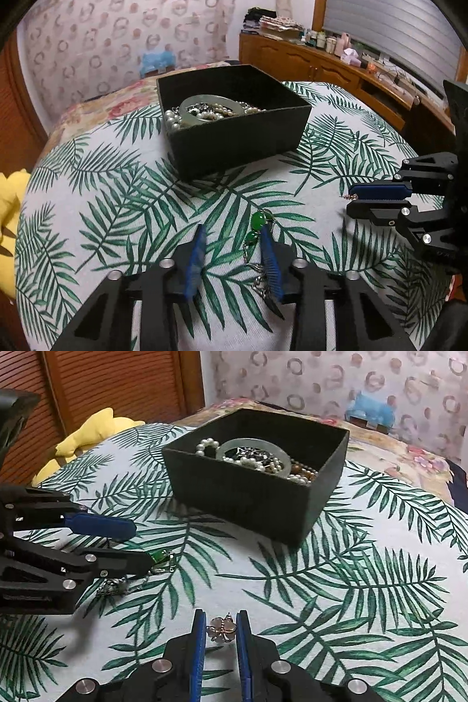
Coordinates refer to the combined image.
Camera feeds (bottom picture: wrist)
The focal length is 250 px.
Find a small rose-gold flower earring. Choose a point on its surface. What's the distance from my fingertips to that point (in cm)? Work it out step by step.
Where the fingertips would meet: at (222, 625), depth ≈ 12.9 cm
Small rose-gold flower earring: at (221, 628), depth ≈ 12.7 cm
Forward = object depth − fingertip depth = 12.7 − 12.9 = -0.2 cm
Right of the fingertips ≈ -0.1 cm
Down from the fingertips ≈ 0.1 cm
Straight-line distance = √(forward² + right² + down²) = √((-0.2)² + (-0.1)² + 0.1²) = 0.2 cm
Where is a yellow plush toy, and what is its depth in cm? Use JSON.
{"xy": [93, 434], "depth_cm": 58.3}
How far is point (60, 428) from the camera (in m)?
0.733
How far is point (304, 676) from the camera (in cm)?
7.2
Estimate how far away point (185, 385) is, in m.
1.157
